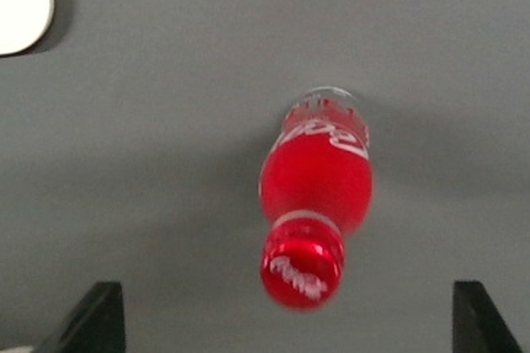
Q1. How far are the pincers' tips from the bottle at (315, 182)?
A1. 62 mm

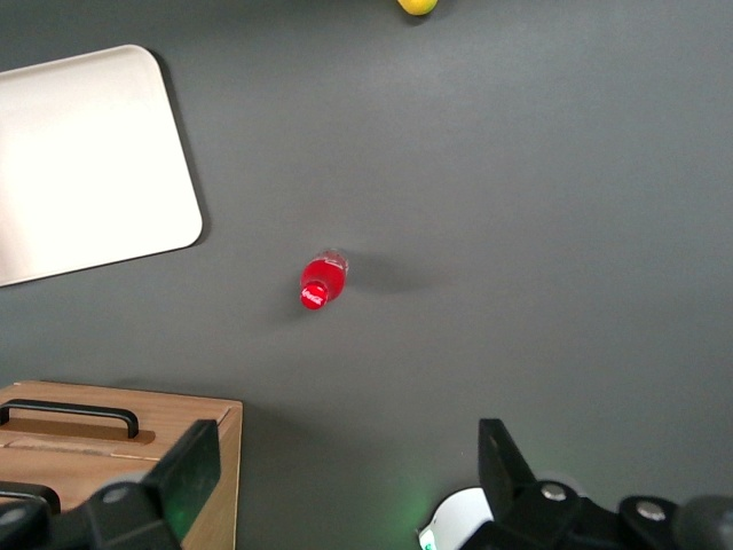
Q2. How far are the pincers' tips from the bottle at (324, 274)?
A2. 359 mm

